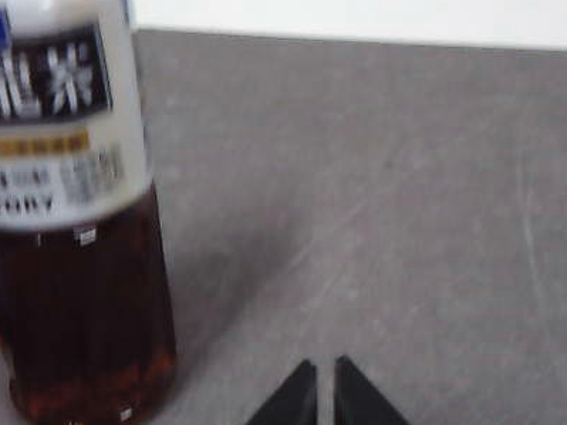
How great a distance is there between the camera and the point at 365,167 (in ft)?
1.47

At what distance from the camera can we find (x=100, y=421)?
248 millimetres

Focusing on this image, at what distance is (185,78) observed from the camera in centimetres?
57.2

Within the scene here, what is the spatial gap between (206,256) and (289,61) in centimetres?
31.9

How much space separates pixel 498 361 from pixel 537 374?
1.8 cm

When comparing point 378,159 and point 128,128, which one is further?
point 378,159

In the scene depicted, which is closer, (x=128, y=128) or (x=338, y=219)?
(x=128, y=128)

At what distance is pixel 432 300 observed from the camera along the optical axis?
32.7cm

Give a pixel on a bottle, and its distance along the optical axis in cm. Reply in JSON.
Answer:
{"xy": [43, 172], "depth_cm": 19.1}

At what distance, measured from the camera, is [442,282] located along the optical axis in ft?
1.12

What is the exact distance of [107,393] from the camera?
0.799 feet

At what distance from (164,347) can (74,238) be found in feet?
0.23

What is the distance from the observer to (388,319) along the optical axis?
1.033 ft

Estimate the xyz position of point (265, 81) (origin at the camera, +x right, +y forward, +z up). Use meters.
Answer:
(-0.016, 0.574, 0.116)

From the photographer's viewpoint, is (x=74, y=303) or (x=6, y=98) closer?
(x=6, y=98)

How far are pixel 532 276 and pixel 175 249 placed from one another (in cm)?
19.8

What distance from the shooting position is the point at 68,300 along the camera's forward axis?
21.8cm

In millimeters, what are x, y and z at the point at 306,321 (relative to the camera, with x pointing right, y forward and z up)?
(11, 311, -54)
